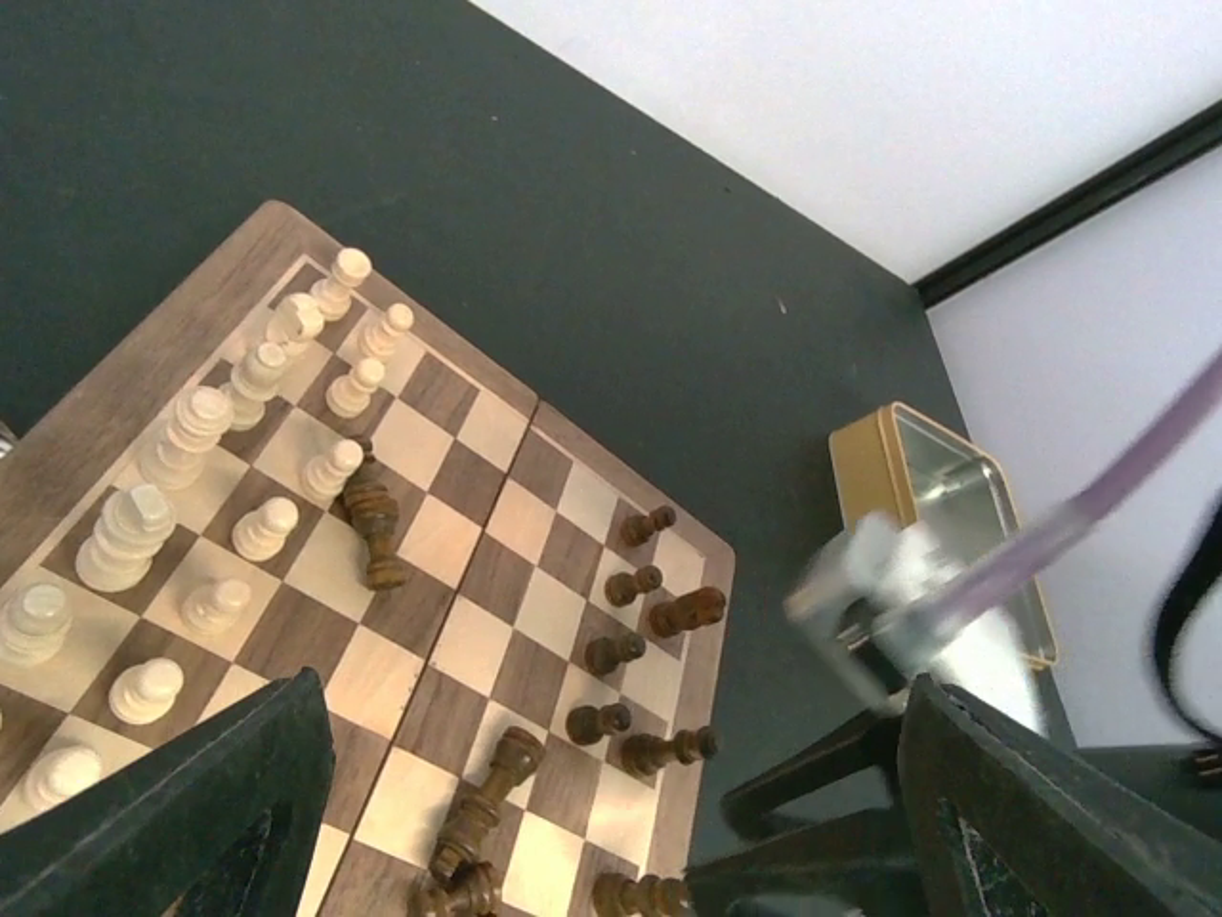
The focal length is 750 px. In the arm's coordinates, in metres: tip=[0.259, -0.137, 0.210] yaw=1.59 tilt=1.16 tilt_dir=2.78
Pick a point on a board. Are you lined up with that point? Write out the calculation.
Board: at (516, 505)
Going straight down, the gripper lands at: (191, 843)
Error right in the picture ≈ 0.086 m
Error up in the picture ≈ 0.138 m
Picture right, in the arm's axes = (cos(yaw), sin(yaw)) = (cos(1.59), sin(1.59)) = (-0.019, 1.000)
Picture up, in the arm's axes = (-sin(yaw), cos(yaw)) = (-1.000, -0.019)
Move = error right · picture right + error up · picture up = 0.086 · (-0.019, 1.000) + 0.138 · (-1.000, -0.019) = (-0.140, 0.083) m
Target = tip + move = (0.259, -0.137) + (-0.140, 0.083) = (0.119, -0.054) m
Length of the move = √((-0.140)² + 0.083²) = 0.163 m
Lined up (within 0.02 m)? 0.163 ≥ 0.02, so no
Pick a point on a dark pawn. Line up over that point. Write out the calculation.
Dark pawn: at (587, 725)
Going straight down, the gripper lands at: (191, 843)
Error right in the picture ≈ 0.124 m
Error up in the picture ≈ 0.050 m
Picture right, in the arm's axes = (cos(yaw), sin(yaw)) = (cos(1.59), sin(1.59)) = (-0.019, 1.000)
Picture up, in the arm's axes = (-sin(yaw), cos(yaw)) = (-1.000, -0.019)
Move = error right · picture right + error up · picture up = 0.124 · (-0.019, 1.000) + 0.050 · (-1.000, -0.019) = (-0.052, 0.123) m
Target = tip + move = (0.259, -0.137) + (-0.052, 0.123) = (0.207, -0.014) m
Length of the move = √((-0.052)² + 0.123²) = 0.134 m
Lined up before moving (within 0.02 m)? 0.134 ≥ 0.02, so no
